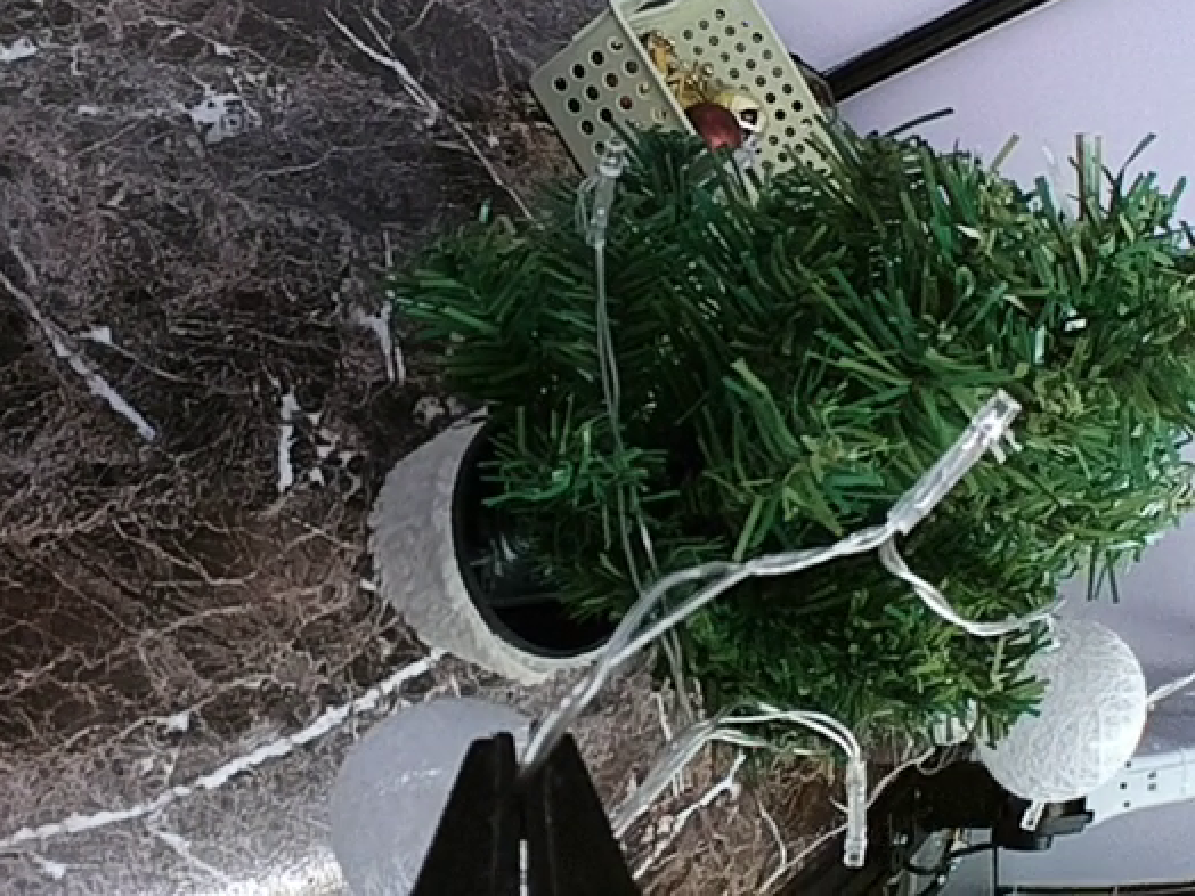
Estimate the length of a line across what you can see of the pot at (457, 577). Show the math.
Real size: about 9.6 cm
Opposite edges: (403, 462), (539, 681)
Size in the image = sqrt((539 - 403)^2 + (681 - 462)^2) = 258 px
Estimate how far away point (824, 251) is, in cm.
15.3
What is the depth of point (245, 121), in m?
0.318
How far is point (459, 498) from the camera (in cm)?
26.4
